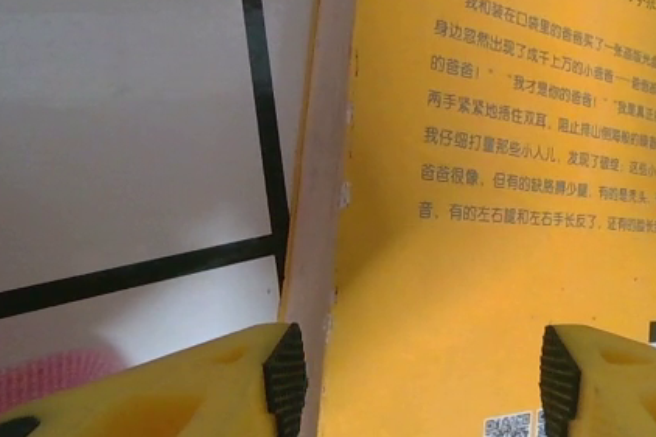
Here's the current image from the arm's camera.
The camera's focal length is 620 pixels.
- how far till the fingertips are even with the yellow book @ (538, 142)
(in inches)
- Approximately 2.0 inches.
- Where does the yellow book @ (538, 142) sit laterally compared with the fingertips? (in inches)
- It comes to 1.0 inches right.
